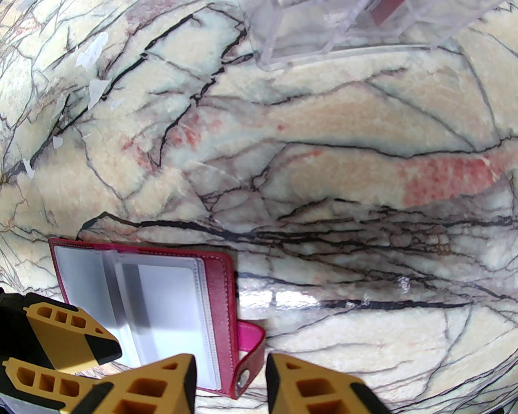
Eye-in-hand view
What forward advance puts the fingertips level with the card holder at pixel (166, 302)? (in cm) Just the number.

4.7

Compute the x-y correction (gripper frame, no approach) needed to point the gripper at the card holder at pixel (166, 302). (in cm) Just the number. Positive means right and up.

[-4.0, -2.9]

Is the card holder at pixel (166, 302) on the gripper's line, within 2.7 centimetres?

no

